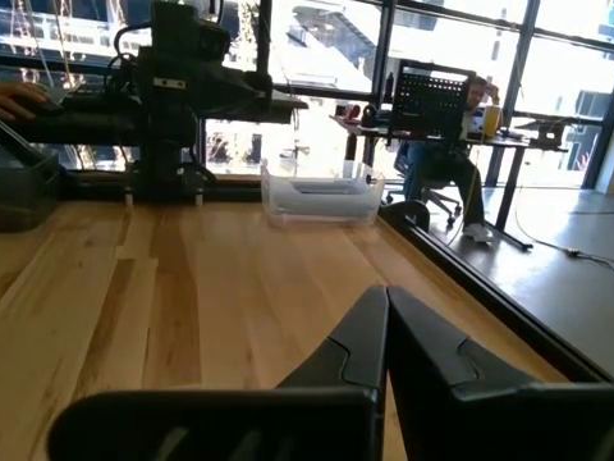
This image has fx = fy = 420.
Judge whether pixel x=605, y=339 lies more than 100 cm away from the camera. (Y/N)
Y
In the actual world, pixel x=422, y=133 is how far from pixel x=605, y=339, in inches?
59.2 in
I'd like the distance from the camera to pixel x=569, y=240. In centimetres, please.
321.9 cm
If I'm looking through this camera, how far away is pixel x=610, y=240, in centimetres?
329.3 cm
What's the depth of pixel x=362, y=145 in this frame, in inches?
115.1 in
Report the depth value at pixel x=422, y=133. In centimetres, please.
248.5 cm
